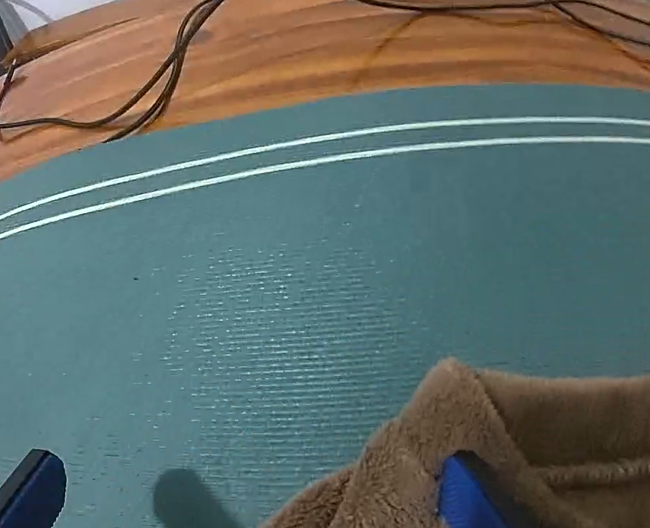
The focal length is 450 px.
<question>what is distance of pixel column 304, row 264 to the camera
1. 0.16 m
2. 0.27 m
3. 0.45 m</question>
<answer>1</answer>
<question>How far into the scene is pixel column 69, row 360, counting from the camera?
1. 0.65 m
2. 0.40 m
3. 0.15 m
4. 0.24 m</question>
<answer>3</answer>
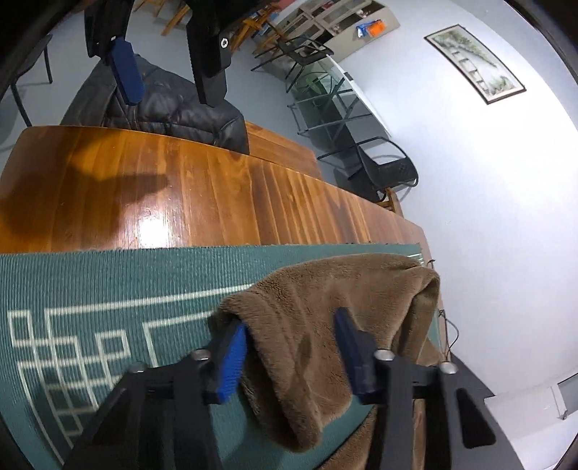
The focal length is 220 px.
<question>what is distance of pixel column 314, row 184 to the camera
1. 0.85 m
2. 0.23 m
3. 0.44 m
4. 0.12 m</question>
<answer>2</answer>
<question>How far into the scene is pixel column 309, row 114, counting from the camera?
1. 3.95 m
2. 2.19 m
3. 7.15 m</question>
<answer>2</answer>
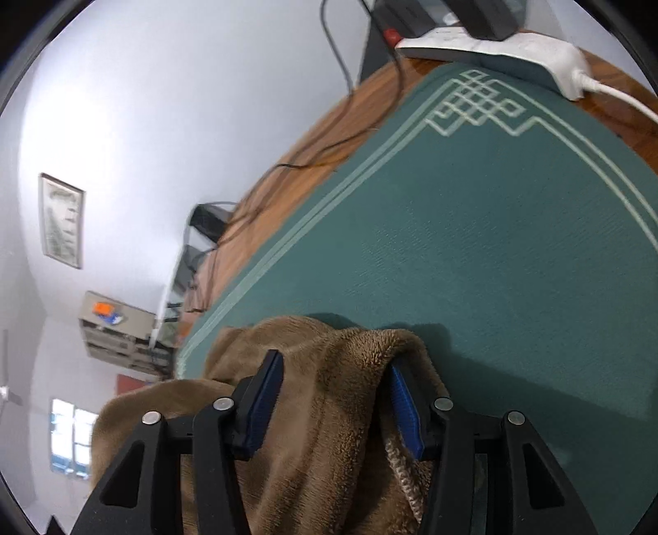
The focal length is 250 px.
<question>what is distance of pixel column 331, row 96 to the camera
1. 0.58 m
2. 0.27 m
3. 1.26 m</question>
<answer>3</answer>
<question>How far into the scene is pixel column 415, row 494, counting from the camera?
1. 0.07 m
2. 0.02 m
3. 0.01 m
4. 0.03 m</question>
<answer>1</answer>
